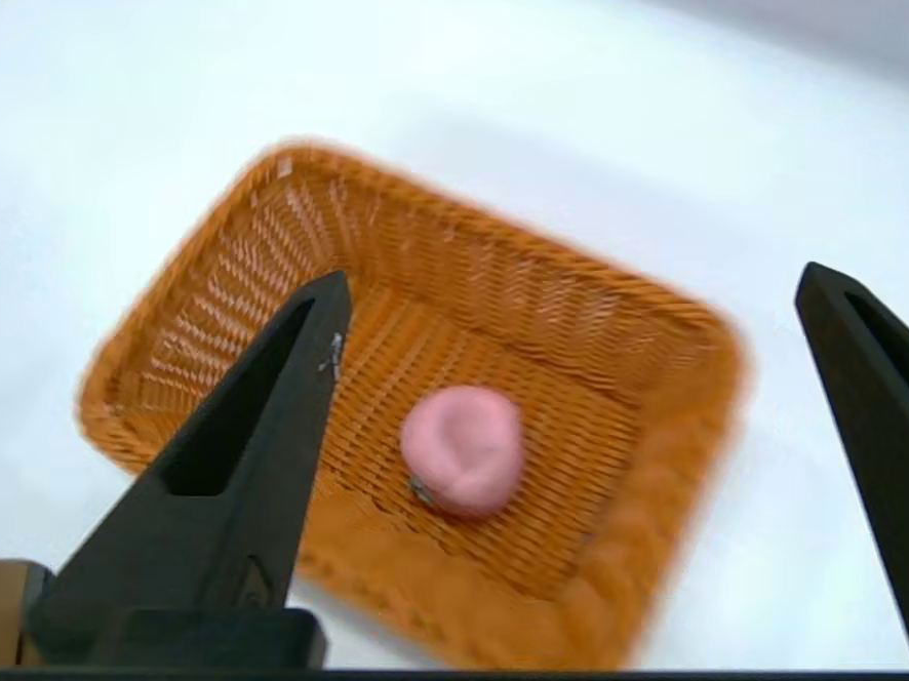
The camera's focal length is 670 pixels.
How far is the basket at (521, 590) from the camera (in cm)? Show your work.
Real size ~ 32.8 cm
Edges: (149, 289), (681, 531)
Apparent size = sqrt((681 - 149)**2 + (531 - 289)**2) = 584 px
Depth = focal length * real size / apparent size = 670 * 32.8 / 584 = 37.6 cm
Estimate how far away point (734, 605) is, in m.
0.415
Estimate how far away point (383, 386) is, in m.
0.449
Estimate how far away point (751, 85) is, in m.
0.579
